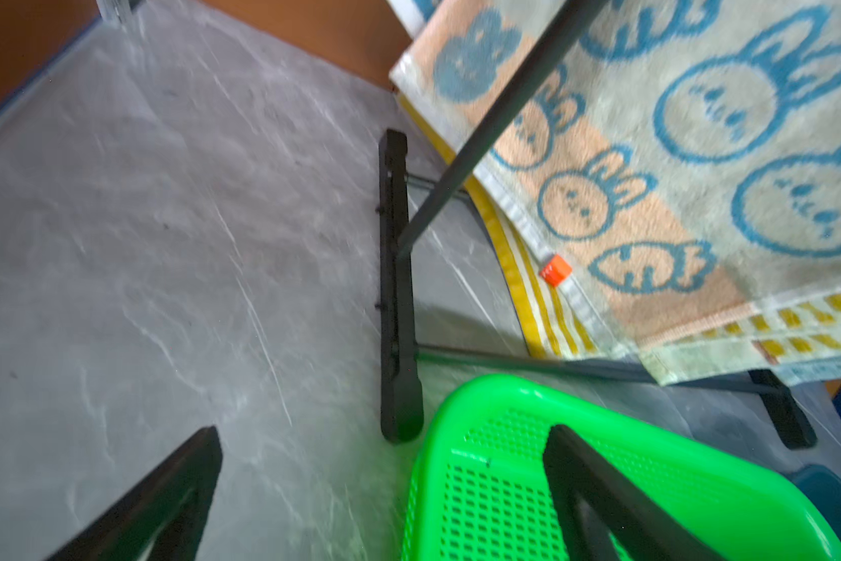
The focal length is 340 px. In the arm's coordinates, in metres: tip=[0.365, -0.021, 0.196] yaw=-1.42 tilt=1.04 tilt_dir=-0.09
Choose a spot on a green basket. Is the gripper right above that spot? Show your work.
Green basket: pixel (478, 507)
Going straight down, the gripper lands at: (289, 454)
Error right in the image ≈ 0.148 m
Error up in the image ≈ -0.034 m
Image right, in the arm's axes = (cos(yaw), sin(yaw)) = (cos(-1.42), sin(-1.42)) = (0.150, -0.989)
Image up, in the arm's axes = (-sin(yaw), cos(yaw)) = (0.989, 0.150)
Move = error right × image right + error up × image up = 0.148 × (0.150, -0.989) + (-0.034) × (0.989, 0.150) = (-0.011, -0.151) m
New position = tip + move = (0.365, -0.021) + (-0.011, -0.151) = (0.354, -0.172) m
Length of the move = √((-0.011)² + (-0.151)²) = 0.151 m
Lined up (within 0.02 m)? 0.151 ≥ 0.02, so no
